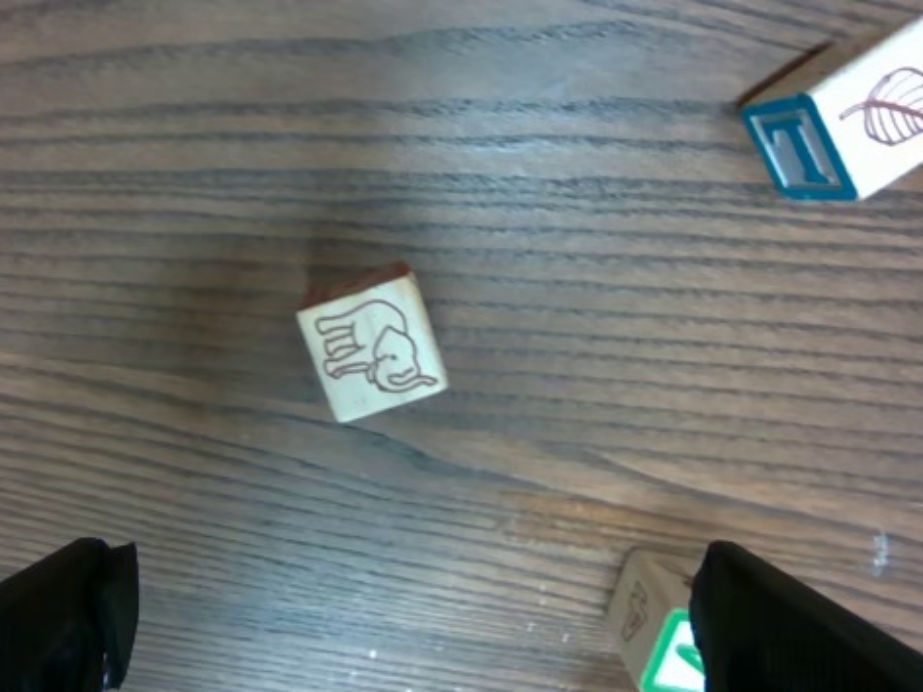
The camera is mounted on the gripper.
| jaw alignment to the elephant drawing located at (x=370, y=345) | Left by 0.004m and up by 0.006m. |
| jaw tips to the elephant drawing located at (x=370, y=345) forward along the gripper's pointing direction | 0.069m. |
